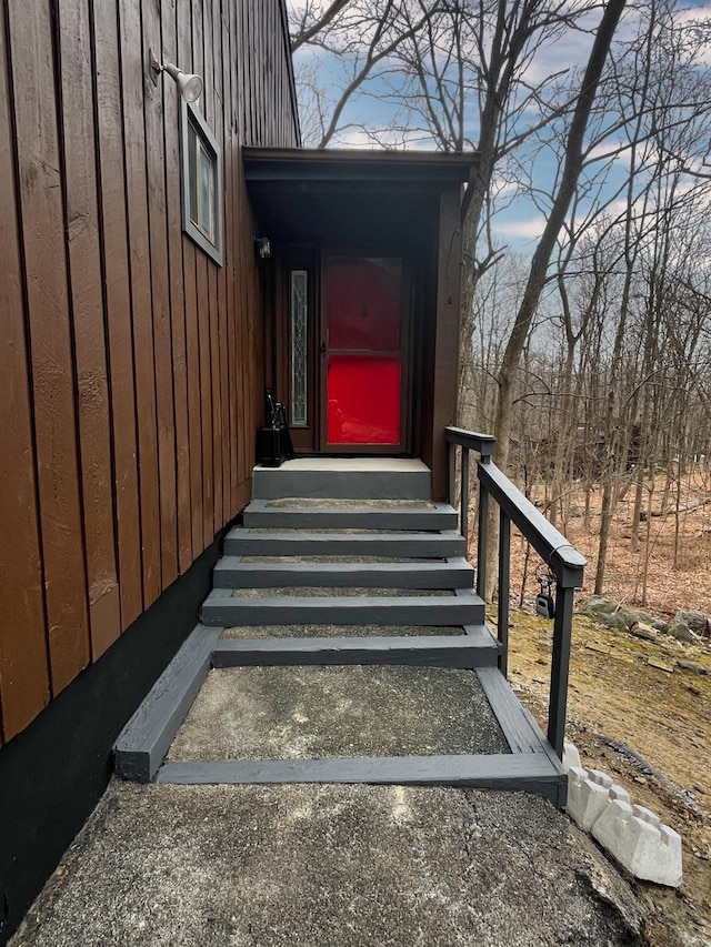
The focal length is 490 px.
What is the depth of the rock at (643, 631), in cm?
641.4
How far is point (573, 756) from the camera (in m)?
2.053
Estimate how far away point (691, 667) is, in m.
5.389
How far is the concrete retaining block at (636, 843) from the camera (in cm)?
160.2
